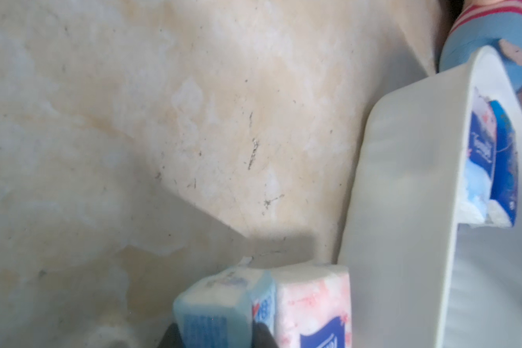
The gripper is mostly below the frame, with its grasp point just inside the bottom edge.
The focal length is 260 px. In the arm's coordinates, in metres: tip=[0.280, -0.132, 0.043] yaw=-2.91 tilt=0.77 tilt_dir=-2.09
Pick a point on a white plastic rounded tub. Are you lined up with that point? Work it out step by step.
White plastic rounded tub: at (442, 279)
Spot straight below the gripper: (222, 336)
Offset right in the picture: about 0.093 m
Offset up in the picture: about 0.014 m
Picture right, in the arm's axes = (cos(yaw), sin(yaw)) = (cos(-2.91), sin(-2.91)) = (-0.973, -0.230)
Picture up, in the arm's axes = (-sin(yaw), cos(yaw)) = (0.230, -0.973)
Move = offset right * picture right + offset up * picture up = 0.093 * (-0.973, -0.230) + 0.014 * (0.230, -0.973) = (-0.087, -0.035) m
Goal = tip + move = (0.280, -0.132) + (-0.087, -0.035) = (0.193, -0.167) m
Length of the move = sqrt((-0.087)^2 + (-0.035)^2) = 0.094 m
Lined up (within 0.02 m)? 0.094 >= 0.02, so no
